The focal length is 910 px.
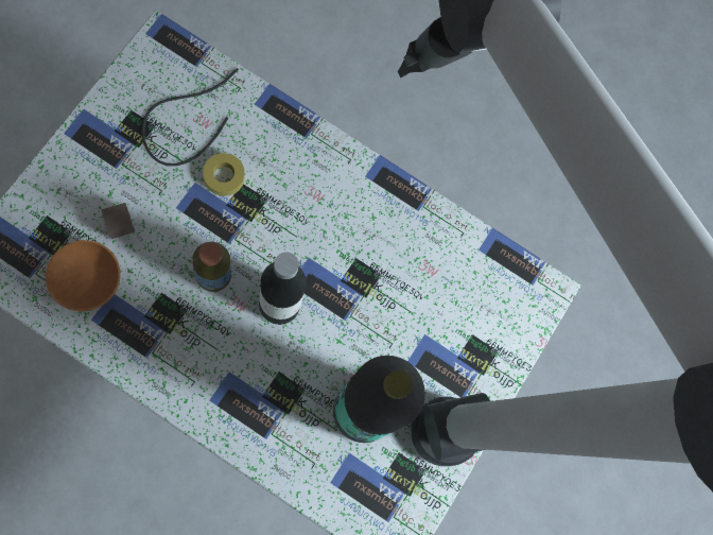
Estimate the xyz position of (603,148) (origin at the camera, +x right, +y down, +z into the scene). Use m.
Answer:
(0.164, -0.079, 0.609)

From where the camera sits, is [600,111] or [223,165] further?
[223,165]

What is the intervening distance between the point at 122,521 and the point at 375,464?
1029 mm

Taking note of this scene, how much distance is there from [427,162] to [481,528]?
92.8cm

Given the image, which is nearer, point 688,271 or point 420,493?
point 688,271

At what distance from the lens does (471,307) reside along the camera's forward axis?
1.348 m

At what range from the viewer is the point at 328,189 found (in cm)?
136.9

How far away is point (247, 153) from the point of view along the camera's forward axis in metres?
1.368

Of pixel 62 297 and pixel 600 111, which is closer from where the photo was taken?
pixel 600 111

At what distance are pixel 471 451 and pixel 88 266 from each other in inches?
23.48

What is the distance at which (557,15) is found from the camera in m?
0.737

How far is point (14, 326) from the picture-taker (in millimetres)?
2157

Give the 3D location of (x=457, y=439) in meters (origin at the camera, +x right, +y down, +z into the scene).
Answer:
(0.125, 0.212, 1.120)

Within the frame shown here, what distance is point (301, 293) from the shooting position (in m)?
1.178

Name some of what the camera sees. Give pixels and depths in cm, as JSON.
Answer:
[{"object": "bowl", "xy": [83, 275], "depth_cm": 128.8}, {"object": "bottle", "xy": [379, 399], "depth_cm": 102.2}]

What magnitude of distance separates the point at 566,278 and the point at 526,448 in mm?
545

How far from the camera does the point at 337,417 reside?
4.045 ft

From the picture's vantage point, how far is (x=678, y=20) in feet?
8.485
